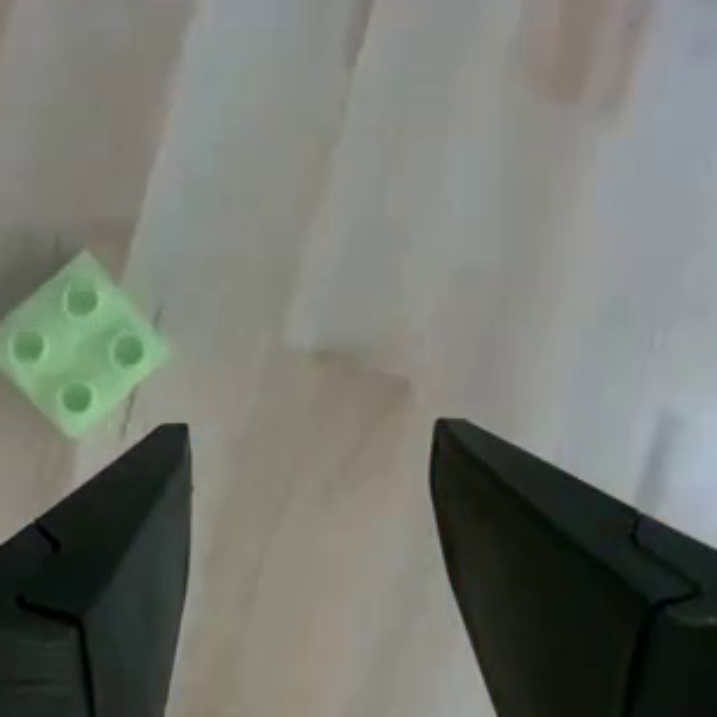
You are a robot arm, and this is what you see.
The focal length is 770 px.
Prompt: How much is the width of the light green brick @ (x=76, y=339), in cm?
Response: 3.3 cm

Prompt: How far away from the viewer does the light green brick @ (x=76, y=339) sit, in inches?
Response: 7.0 in

